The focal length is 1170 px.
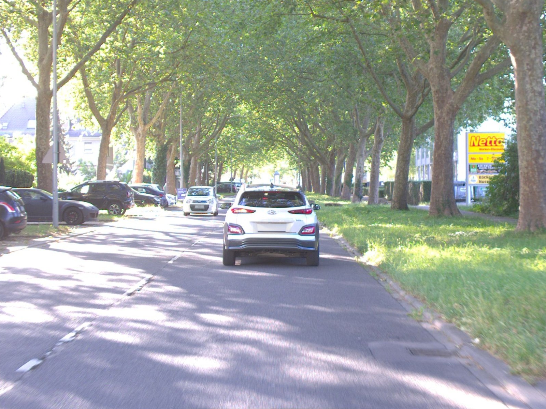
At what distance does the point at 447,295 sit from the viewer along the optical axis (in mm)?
14814

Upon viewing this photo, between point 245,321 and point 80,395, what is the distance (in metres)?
5.12

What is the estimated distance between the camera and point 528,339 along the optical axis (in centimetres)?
1112

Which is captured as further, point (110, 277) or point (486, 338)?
point (110, 277)

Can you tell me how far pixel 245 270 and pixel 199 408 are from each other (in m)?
13.1

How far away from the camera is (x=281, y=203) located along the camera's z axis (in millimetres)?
21109

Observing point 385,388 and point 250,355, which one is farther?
point 250,355

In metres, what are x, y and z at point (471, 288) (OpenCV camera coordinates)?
(2.50, 1.05, 14.73)

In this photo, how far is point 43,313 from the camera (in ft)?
46.2

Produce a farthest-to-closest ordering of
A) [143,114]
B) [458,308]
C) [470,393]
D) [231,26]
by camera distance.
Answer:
1. [143,114]
2. [231,26]
3. [458,308]
4. [470,393]

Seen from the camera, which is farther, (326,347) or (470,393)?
(326,347)

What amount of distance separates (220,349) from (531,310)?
353 cm

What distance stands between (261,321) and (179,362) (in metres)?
3.33

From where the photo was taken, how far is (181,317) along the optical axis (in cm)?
1386

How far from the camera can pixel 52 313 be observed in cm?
1411

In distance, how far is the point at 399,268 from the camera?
19859mm

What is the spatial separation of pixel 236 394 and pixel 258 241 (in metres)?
12.0

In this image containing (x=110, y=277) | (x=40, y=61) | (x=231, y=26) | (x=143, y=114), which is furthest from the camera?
(x=143, y=114)

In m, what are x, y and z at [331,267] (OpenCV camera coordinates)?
(1.10, 1.18, 22.01)

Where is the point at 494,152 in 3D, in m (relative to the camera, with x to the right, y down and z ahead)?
(13.70, -3.22, 72.28)

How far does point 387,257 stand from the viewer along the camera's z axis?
75.3ft

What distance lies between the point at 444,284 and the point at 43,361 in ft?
24.8

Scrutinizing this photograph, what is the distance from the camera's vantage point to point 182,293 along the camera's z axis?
16896 millimetres
